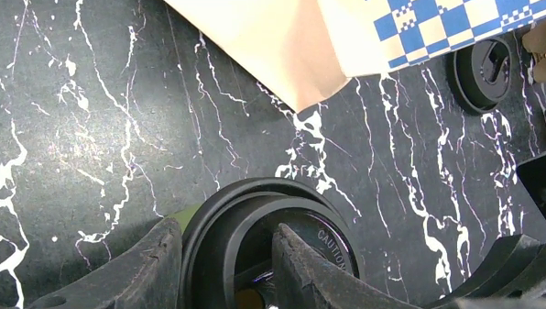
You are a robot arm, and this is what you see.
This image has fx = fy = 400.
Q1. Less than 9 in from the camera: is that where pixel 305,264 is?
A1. Yes

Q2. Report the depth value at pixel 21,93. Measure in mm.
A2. 212 mm

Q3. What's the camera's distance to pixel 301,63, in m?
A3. 0.282 m

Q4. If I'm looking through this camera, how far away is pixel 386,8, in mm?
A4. 223 mm

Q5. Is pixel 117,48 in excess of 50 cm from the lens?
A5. No

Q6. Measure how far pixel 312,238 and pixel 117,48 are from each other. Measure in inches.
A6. 6.8 in

